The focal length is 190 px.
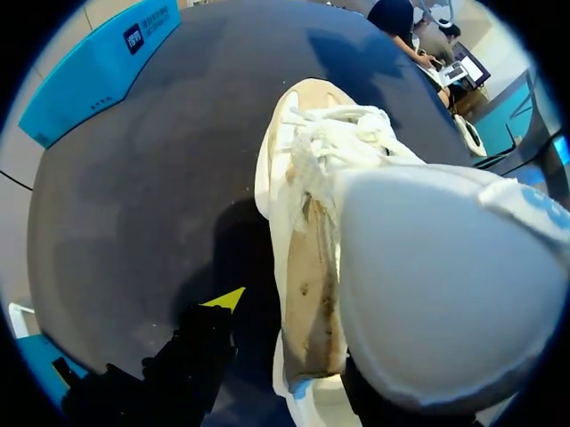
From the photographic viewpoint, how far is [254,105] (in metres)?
0.178

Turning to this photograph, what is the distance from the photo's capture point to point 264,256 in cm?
14.9

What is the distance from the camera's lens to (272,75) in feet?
0.635

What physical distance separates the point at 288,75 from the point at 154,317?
31.3 cm

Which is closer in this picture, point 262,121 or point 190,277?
point 190,277

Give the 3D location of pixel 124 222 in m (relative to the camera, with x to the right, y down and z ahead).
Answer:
(-0.156, 0.005, 0.136)

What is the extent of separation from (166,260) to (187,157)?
97 millimetres

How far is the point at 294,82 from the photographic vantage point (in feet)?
0.637

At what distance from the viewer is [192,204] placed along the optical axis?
0.491ft

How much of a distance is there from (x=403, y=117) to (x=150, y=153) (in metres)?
0.336

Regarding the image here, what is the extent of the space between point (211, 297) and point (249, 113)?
7.14 inches

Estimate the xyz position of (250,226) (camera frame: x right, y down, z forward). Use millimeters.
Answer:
(-26, 7, 152)

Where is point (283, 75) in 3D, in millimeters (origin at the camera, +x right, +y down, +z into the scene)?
(1, -188, 195)

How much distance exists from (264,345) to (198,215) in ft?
0.408

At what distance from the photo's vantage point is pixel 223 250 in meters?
0.146

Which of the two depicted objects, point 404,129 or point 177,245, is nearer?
point 177,245

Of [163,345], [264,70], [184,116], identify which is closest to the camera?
[163,345]

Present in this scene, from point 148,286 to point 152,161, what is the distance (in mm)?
122

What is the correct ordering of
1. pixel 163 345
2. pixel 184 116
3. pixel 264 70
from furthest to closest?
1. pixel 264 70
2. pixel 184 116
3. pixel 163 345

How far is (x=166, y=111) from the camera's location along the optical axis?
165 mm

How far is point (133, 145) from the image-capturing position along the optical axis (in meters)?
0.153

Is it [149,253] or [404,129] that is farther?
[404,129]

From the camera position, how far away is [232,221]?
5.95 inches
